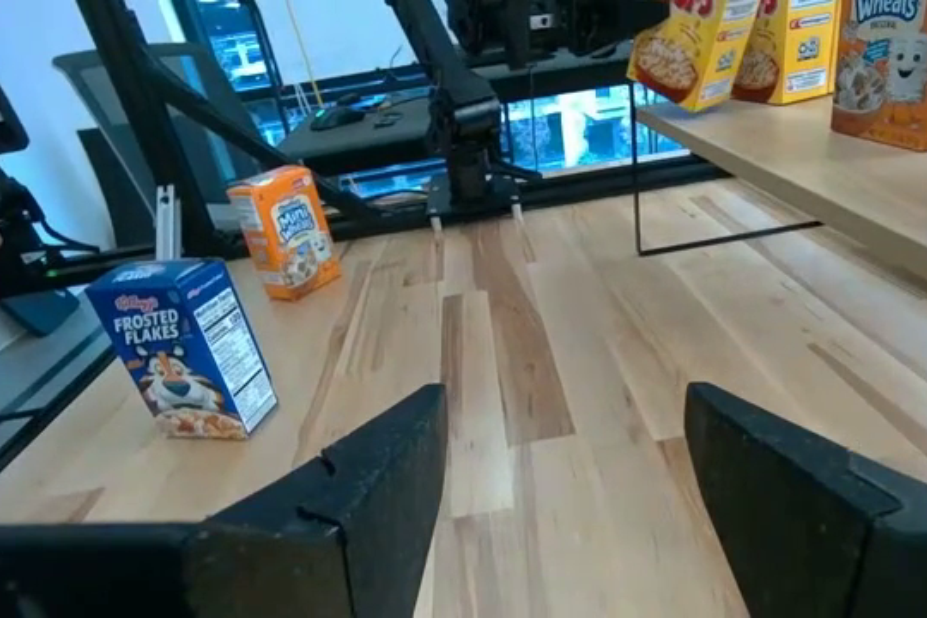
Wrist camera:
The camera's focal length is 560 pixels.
Gripper fingertips to the yellow box located at [687, 52], straight line: more than 0.2 meters?
(a) Yes
(b) No
-> a
gripper goes 0.1 meters forward, fingertips past the blue box located at [169, 308]?
(a) Yes
(b) No
-> b
Are the fingertips left or right of the blue box located at [169, 308] from this viewpoint?
(a) right
(b) left
-> a
Is the blue box located at [169, 308] located up or down from the yellow box located at [687, 52], as seen in the picture?
(a) up
(b) down
-> b
